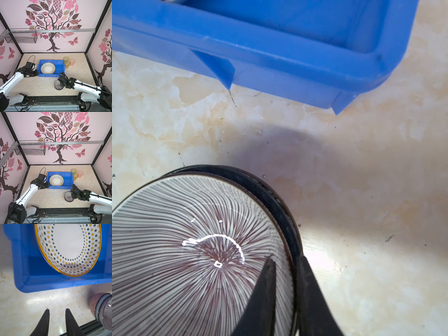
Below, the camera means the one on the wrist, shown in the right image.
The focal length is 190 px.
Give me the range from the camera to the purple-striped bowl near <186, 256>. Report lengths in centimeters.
About 13.6cm from the camera.
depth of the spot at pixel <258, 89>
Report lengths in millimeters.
It's 169mm away.
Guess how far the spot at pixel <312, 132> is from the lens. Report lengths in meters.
Around 0.175m.
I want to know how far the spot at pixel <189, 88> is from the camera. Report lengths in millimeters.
Around 186mm.
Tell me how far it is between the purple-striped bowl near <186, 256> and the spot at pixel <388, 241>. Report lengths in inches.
Roughly 6.6in in a straight line.
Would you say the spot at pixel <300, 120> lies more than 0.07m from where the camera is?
yes
